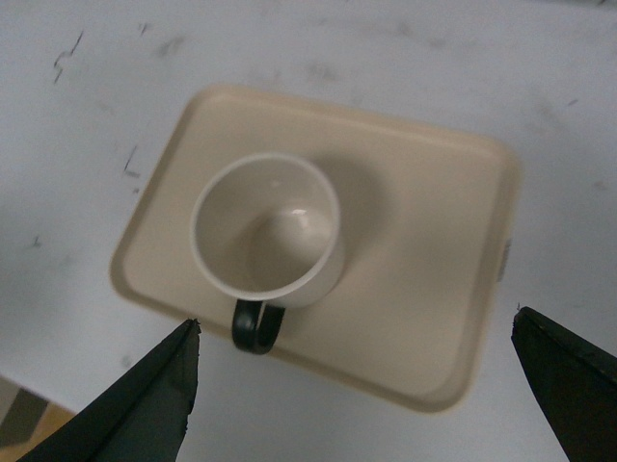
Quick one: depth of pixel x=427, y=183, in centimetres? 31.4
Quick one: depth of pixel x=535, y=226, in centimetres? 29.1
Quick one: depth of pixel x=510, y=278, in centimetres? 28.3
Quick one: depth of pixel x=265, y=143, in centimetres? 35.0
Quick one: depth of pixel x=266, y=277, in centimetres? 30.7
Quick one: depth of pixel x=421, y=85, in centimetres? 34.4
